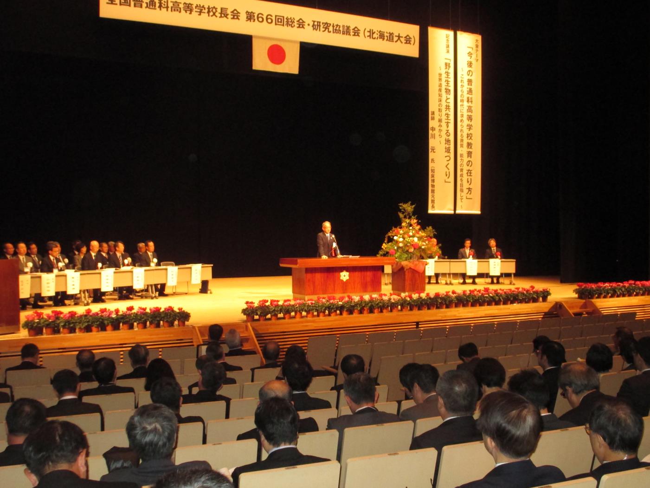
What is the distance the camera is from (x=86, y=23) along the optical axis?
37.5 feet

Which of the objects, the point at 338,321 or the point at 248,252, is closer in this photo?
the point at 338,321

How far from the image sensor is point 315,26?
11297 mm

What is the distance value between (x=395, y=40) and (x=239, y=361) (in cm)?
773

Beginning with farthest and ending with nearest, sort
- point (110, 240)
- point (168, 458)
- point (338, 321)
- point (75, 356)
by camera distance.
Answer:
1. point (110, 240)
2. point (338, 321)
3. point (75, 356)
4. point (168, 458)

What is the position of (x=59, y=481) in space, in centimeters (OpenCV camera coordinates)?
(-91, 81, 224)

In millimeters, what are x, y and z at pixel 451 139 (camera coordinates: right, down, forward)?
(2269, -1869, 11836)

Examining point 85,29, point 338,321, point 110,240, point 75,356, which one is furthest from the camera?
point 110,240

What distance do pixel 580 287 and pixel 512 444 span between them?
1012 cm

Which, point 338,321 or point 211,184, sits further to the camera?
point 211,184

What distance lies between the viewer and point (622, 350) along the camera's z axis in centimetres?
518

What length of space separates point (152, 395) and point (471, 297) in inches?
311

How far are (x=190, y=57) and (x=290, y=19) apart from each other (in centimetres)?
265

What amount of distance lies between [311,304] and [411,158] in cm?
899

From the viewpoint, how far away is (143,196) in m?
14.5

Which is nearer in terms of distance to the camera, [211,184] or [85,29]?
[85,29]

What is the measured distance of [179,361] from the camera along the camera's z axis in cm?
629

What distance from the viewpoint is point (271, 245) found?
54.3 ft

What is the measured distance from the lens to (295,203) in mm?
16609

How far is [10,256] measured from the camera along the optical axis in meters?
11.0

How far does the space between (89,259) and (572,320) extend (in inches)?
315

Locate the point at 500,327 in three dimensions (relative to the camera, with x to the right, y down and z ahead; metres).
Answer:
(2.29, 1.09, 8.56)

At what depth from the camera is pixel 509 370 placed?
522cm
